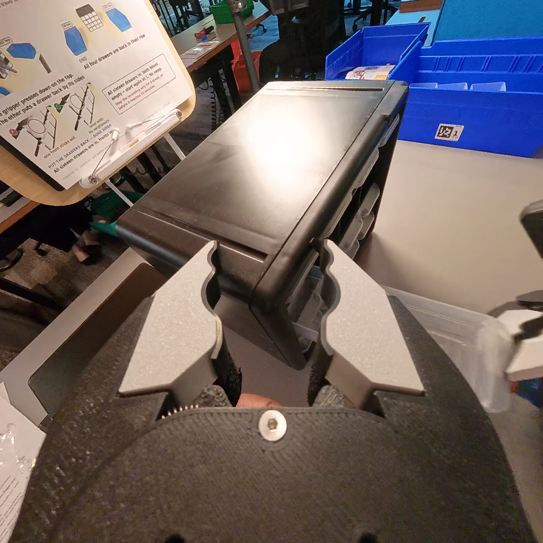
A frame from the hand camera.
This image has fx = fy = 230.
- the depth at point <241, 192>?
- approximately 17.8 cm
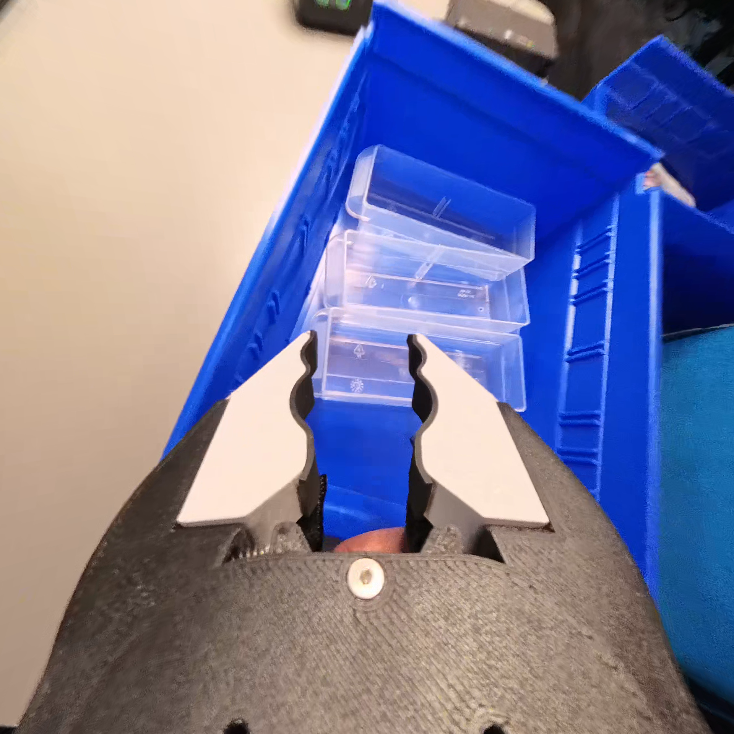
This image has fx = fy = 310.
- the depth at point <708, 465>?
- approximately 33.1 cm
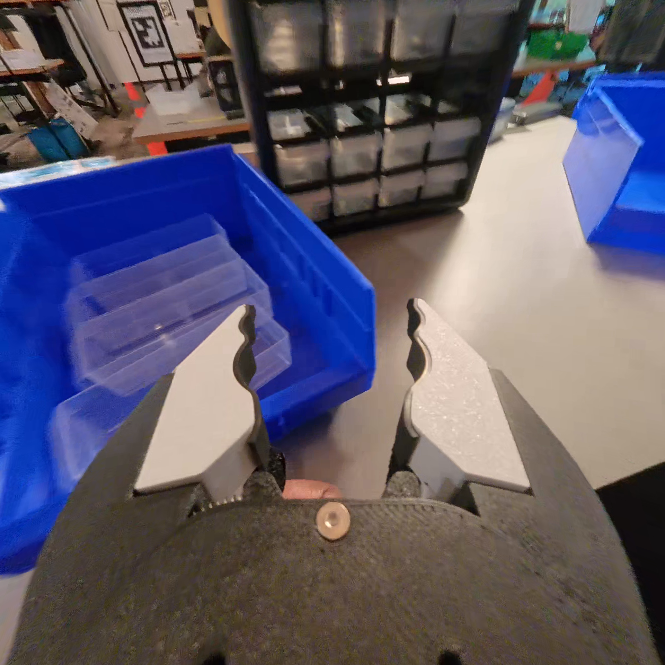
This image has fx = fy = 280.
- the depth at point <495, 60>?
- approximately 27.7 cm
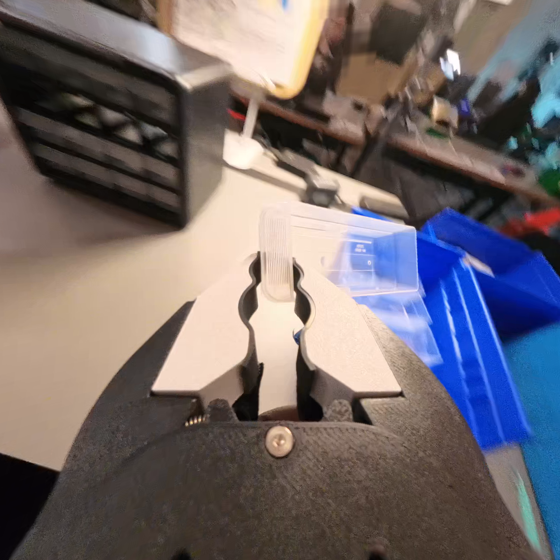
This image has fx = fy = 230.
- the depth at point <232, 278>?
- approximately 11.0 cm
